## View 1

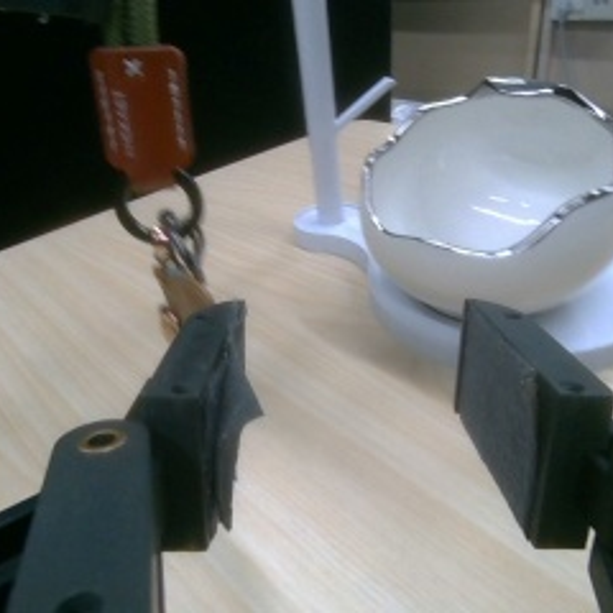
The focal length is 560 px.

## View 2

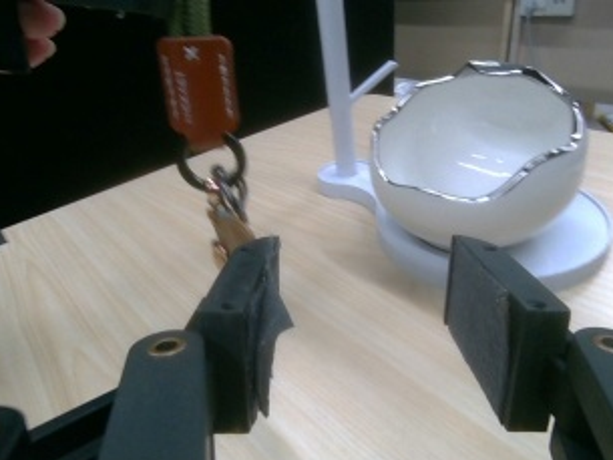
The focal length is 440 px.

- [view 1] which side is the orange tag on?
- left
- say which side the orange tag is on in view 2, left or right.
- left
